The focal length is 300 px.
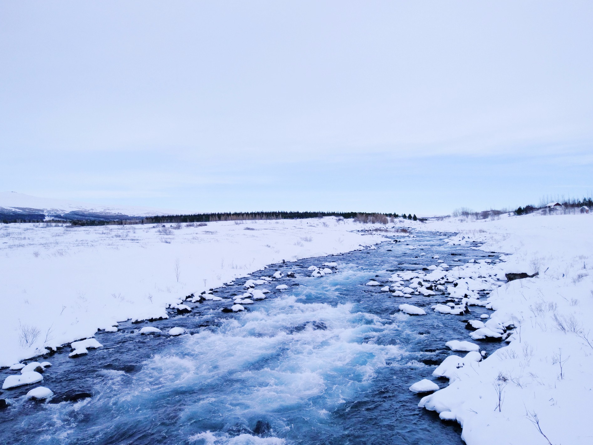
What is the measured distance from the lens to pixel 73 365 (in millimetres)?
7630

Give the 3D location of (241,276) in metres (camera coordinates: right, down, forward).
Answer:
(-3.23, 3.16, 17.66)

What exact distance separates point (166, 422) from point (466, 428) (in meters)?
5.16

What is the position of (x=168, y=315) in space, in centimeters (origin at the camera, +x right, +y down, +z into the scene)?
(-477, 348, 1127)

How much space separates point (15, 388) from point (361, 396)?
7.44 meters

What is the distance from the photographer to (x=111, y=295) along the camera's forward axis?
1184 cm

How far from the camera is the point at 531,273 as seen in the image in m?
12.8

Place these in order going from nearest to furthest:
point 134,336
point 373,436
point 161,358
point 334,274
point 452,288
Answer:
point 373,436, point 161,358, point 134,336, point 452,288, point 334,274

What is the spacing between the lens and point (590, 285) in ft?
28.5

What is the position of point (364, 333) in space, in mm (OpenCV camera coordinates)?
(2080, 3407, 9297)

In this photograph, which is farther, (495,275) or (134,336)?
(495,275)

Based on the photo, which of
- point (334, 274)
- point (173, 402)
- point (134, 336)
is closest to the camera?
point (173, 402)

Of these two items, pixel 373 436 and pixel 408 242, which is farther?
pixel 408 242

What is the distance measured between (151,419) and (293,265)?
15.6m

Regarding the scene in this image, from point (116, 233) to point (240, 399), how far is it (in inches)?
1360

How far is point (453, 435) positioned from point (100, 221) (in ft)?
269

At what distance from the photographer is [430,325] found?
965cm

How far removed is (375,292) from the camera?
13.8 metres

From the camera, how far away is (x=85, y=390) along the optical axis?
6531 millimetres

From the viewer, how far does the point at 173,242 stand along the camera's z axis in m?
24.4

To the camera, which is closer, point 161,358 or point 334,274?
point 161,358

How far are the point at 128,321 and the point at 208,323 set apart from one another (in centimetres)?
295

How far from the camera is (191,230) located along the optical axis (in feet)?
126
